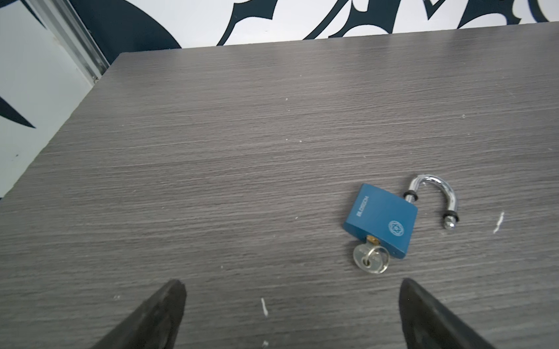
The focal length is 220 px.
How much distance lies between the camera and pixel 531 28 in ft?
1.166

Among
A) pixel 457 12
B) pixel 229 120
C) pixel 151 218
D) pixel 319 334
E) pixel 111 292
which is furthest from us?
pixel 457 12

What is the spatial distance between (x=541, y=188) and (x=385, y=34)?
1.046 feet

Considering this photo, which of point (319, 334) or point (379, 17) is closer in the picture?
point (319, 334)

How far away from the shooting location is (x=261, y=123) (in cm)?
26.1

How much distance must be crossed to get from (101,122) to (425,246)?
36.9cm

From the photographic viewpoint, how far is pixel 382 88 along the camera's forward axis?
0.929ft

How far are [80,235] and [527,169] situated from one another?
395 mm

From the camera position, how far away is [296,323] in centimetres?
14.1

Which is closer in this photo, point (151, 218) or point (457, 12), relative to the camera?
point (151, 218)

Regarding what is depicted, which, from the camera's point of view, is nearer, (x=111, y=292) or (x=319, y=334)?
(x=319, y=334)

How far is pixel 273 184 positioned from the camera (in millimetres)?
206

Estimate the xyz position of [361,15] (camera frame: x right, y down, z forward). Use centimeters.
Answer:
(14.4, -26.2, 37.5)

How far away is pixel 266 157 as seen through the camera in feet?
0.744

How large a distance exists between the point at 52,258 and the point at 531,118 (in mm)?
471

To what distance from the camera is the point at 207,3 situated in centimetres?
35.5

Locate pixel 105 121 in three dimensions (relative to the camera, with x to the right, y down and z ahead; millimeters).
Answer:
(-218, -63, 285)

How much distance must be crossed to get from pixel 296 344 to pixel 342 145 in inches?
6.47

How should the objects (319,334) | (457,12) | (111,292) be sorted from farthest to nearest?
1. (457,12)
2. (111,292)
3. (319,334)

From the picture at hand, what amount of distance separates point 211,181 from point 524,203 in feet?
0.883

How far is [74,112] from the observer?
0.300 meters

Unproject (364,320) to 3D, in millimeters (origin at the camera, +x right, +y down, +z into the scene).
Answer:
(53, 85, 138)

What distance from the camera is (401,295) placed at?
9.3 cm
